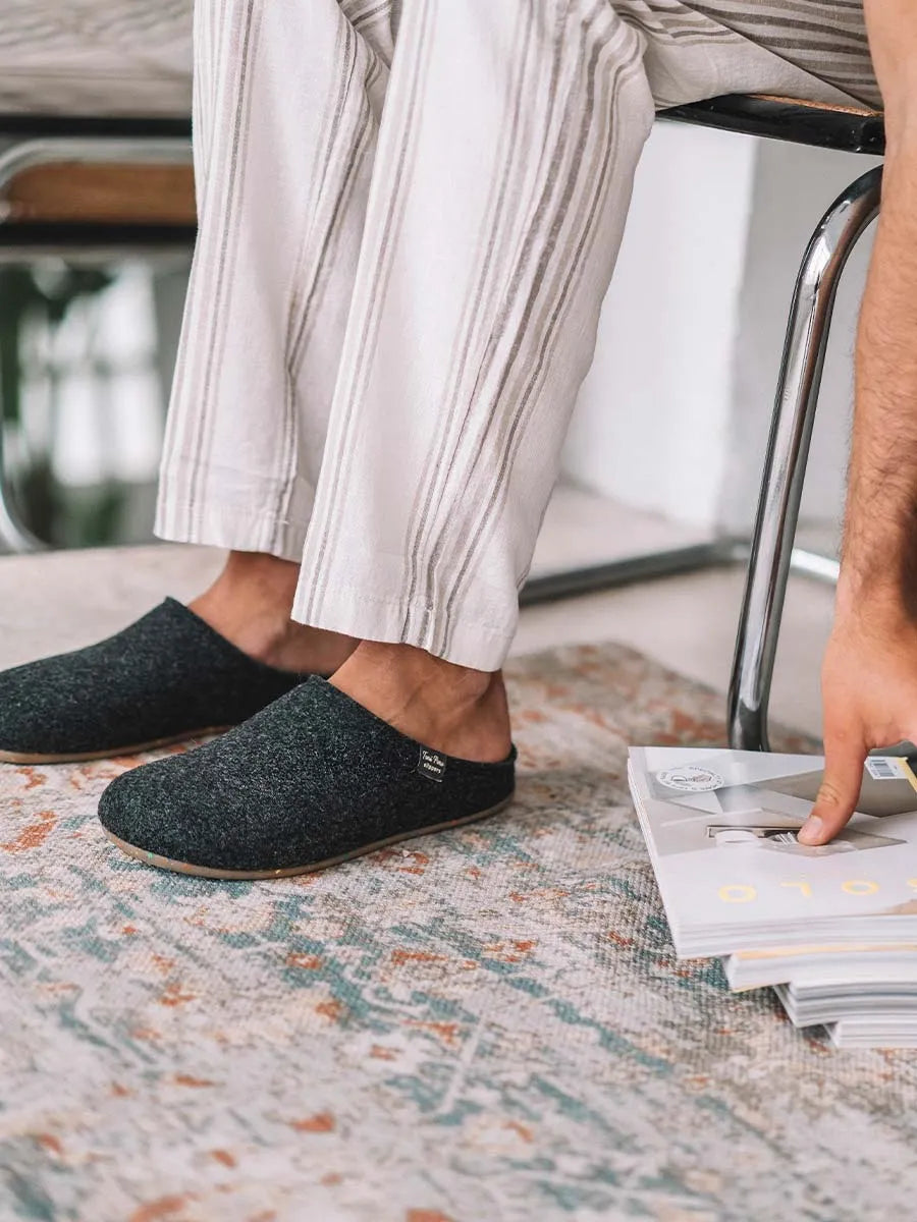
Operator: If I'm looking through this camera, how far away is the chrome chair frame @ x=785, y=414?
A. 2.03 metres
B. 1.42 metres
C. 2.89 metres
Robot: B.
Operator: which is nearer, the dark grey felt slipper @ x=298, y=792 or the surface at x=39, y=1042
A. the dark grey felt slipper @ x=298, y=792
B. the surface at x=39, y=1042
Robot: B.
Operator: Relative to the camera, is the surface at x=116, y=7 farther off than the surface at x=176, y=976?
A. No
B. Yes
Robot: B.
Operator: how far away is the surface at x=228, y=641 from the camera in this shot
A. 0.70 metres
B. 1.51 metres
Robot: B.
